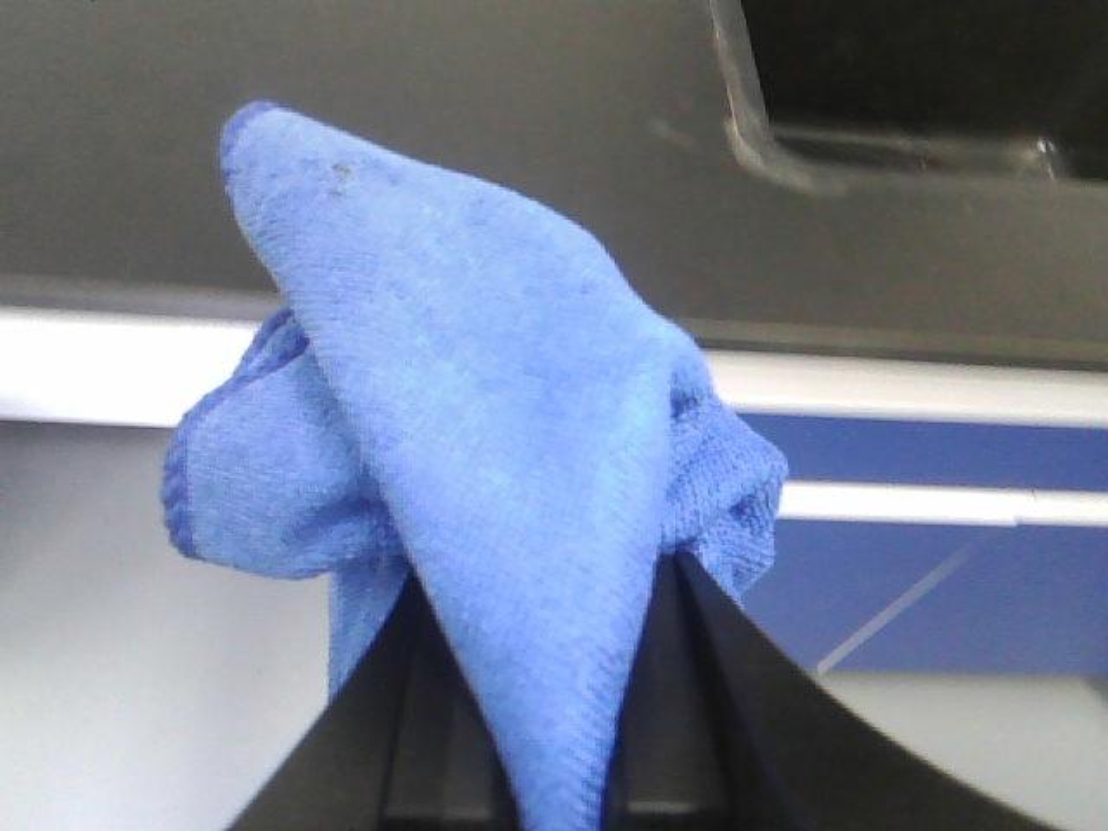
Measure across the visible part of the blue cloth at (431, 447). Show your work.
Real size ≈ 6.4 cm
Edge pixels: (332, 593), (580, 229)
Size in the image = sqrt((580 - 332)^2 + (593 - 229)^2) = 440 px
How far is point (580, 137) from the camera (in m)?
0.520
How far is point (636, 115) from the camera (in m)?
0.539
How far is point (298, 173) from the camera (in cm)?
12.9
